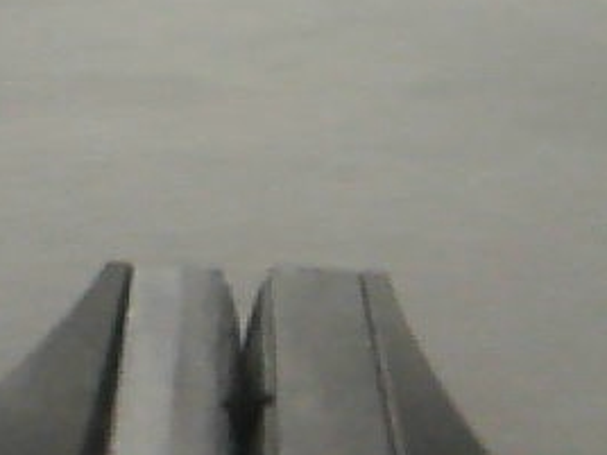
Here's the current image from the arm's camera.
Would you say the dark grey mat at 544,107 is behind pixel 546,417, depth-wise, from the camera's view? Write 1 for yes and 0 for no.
1
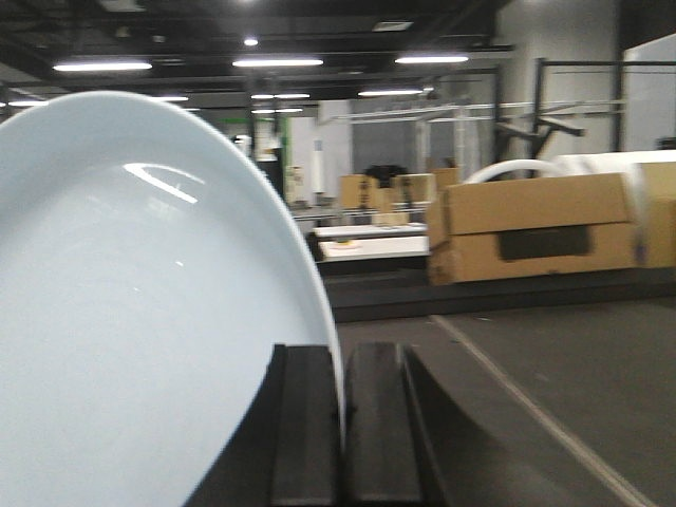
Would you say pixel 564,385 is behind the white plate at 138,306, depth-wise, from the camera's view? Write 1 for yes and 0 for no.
1
